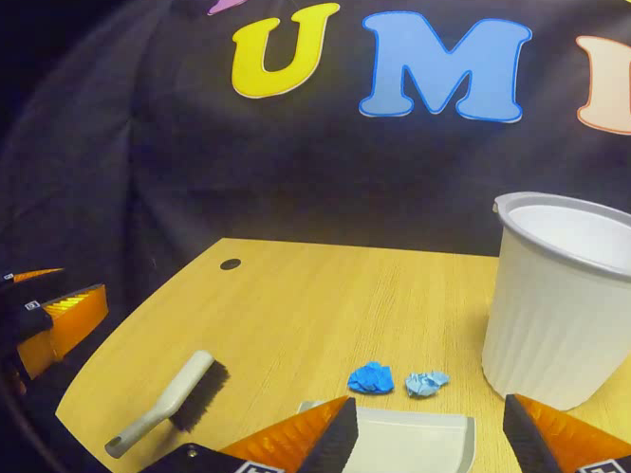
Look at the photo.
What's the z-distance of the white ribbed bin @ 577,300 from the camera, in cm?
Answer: Looks like 16.1 centimeters.
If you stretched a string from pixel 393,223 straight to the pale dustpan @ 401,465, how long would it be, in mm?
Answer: That's roughly 558 millimeters.
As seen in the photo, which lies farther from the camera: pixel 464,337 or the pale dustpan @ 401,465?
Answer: Pixel 464,337.
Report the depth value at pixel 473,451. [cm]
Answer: Somewhere near 20.3 centimeters.
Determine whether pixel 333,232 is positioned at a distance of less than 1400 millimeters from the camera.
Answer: yes
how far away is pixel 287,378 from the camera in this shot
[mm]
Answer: Close to 385 millimeters.
